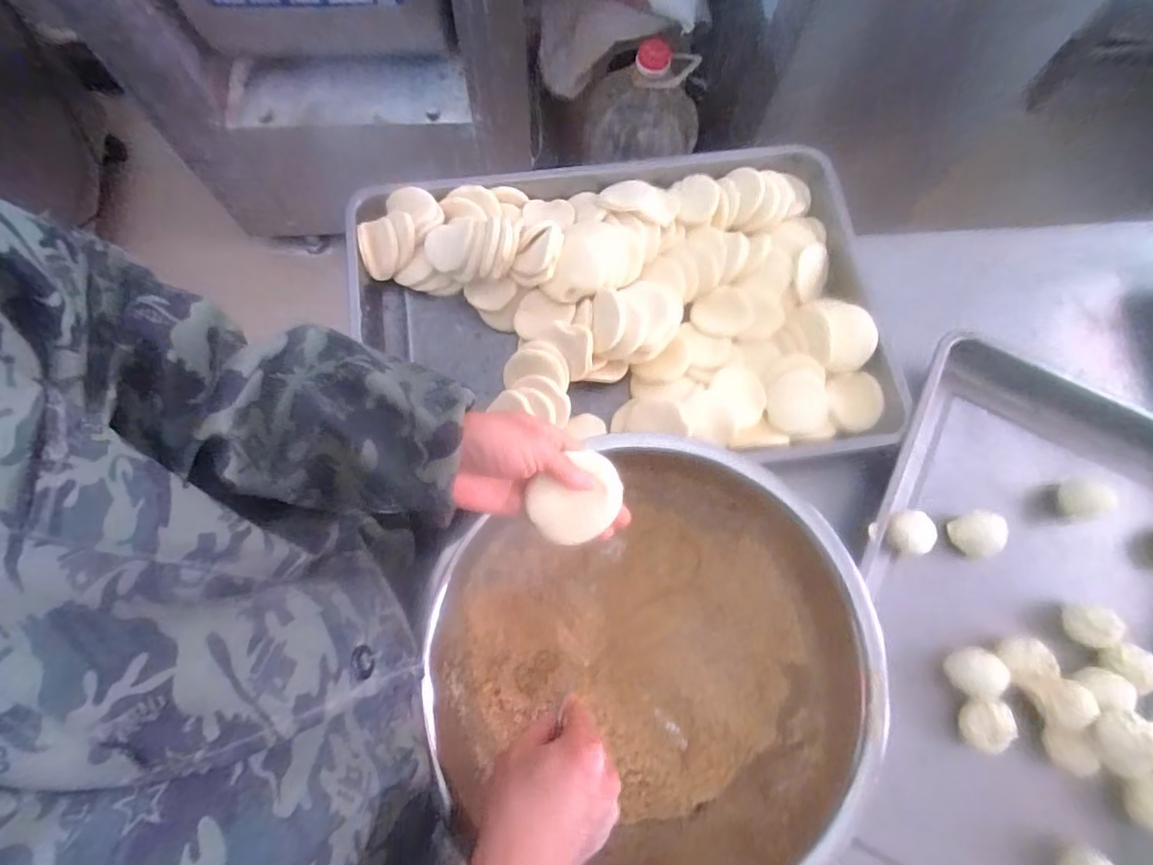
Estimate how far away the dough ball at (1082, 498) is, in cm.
63.7
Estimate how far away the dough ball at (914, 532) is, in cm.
60.7
